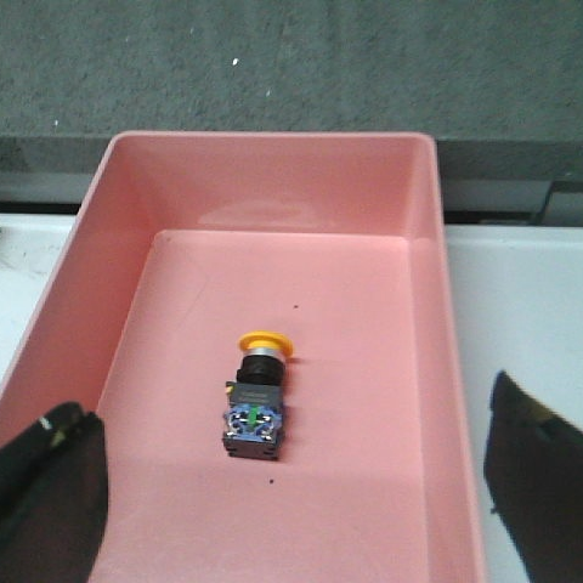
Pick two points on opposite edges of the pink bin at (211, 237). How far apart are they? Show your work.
Real size ~ 23.6 cm
Opposite edges: (15, 357), (456, 357)
Apparent size = 456 - 15 = 441 px
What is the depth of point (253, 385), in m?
0.385
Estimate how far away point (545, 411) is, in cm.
10.2
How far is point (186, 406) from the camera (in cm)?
41.6
